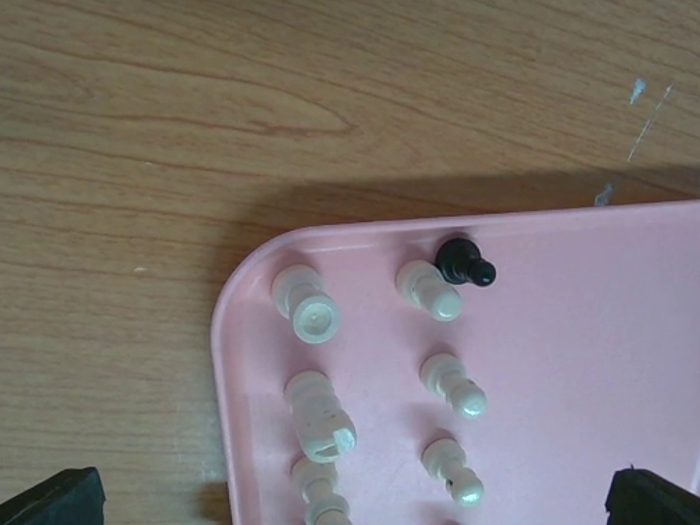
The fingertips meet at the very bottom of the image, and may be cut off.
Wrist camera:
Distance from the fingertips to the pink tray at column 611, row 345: 161 millimeters.
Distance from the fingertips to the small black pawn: 101 millimeters.
